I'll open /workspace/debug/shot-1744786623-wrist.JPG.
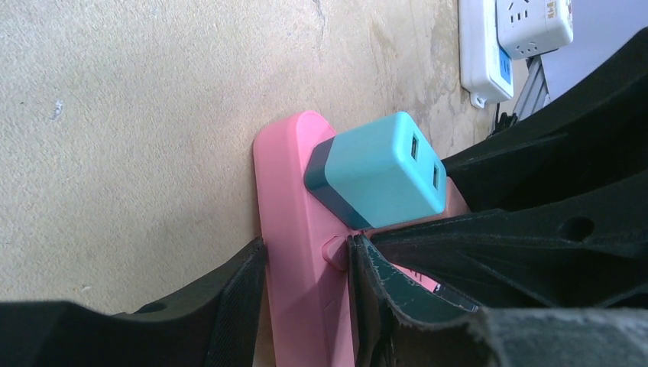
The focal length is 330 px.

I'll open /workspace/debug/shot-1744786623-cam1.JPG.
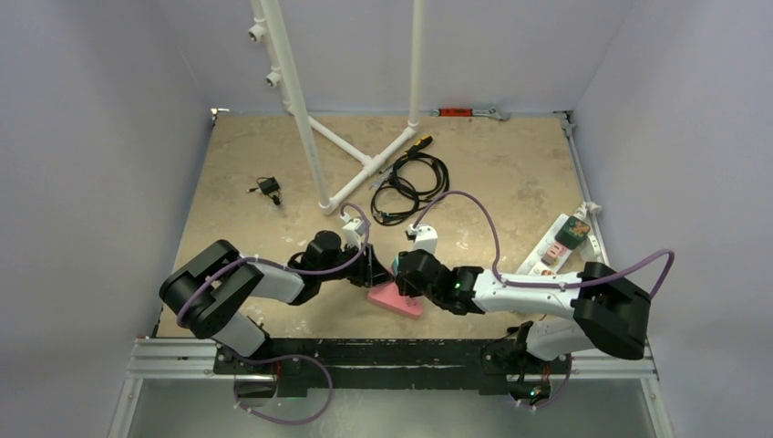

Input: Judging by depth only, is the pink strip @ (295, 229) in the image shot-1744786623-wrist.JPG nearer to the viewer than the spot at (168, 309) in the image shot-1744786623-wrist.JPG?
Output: no
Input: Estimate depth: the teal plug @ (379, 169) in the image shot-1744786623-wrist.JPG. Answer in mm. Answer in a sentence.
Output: Measured from the camera, the teal plug @ (379, 169) in the image shot-1744786623-wrist.JPG is 114 mm away.
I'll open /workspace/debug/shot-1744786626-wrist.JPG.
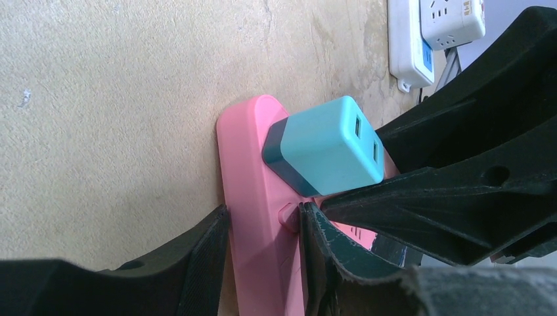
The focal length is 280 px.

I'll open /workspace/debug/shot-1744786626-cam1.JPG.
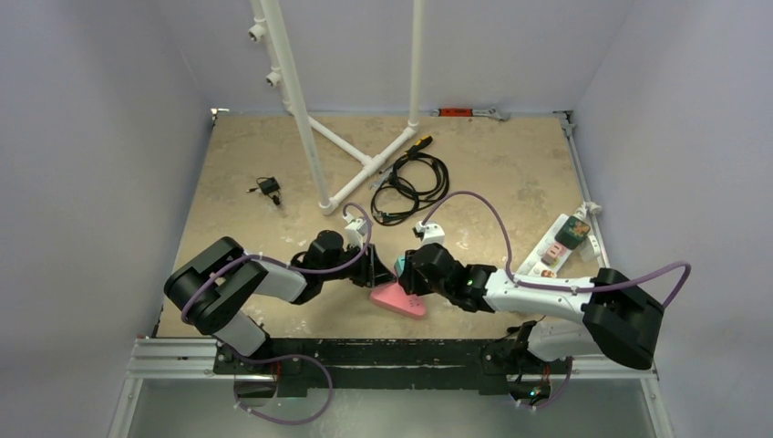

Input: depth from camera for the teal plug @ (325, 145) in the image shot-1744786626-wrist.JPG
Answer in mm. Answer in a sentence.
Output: The picture puts the teal plug @ (325, 145) in the image shot-1744786626-wrist.JPG at a depth of 116 mm.
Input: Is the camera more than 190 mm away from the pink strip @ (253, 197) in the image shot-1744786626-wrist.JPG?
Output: no
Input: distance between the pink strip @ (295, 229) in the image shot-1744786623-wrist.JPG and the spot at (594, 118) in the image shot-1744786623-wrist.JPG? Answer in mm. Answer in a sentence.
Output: The spot at (594, 118) in the image shot-1744786623-wrist.JPG lies at a distance from the pink strip @ (295, 229) in the image shot-1744786623-wrist.JPG of about 120 mm.
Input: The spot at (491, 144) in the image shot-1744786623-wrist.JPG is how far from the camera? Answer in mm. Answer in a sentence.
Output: In camera coordinates, the spot at (491, 144) in the image shot-1744786623-wrist.JPG has a depth of 143 mm.
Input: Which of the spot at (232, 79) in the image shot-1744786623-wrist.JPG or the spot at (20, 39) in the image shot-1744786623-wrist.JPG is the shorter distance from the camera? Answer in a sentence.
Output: The nearer to the camera, of the spot at (232, 79) in the image shot-1744786623-wrist.JPG and the spot at (20, 39) in the image shot-1744786623-wrist.JPG, is the spot at (20, 39) in the image shot-1744786623-wrist.JPG.
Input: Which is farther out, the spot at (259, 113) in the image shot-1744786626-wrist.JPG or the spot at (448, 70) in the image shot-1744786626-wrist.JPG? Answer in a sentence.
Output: Ranking the spot at (259, 113) in the image shot-1744786626-wrist.JPG and the spot at (448, 70) in the image shot-1744786626-wrist.JPG by depth, the farther comes out as the spot at (448, 70) in the image shot-1744786626-wrist.JPG.
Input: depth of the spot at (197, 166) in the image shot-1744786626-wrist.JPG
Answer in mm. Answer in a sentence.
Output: The spot at (197, 166) in the image shot-1744786626-wrist.JPG has a depth from the camera of 151 mm.
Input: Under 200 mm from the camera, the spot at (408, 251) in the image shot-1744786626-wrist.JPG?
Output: no
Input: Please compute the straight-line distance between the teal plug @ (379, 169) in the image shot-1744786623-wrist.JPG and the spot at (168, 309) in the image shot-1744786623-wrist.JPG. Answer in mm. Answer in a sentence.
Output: Measured in 3D, the distance from the teal plug @ (379, 169) in the image shot-1744786623-wrist.JPG to the spot at (168, 309) in the image shot-1744786623-wrist.JPG is 75 mm.
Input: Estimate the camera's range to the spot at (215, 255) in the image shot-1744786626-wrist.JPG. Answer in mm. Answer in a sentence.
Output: The distance between the lens and the spot at (215, 255) in the image shot-1744786626-wrist.JPG is 112 mm.
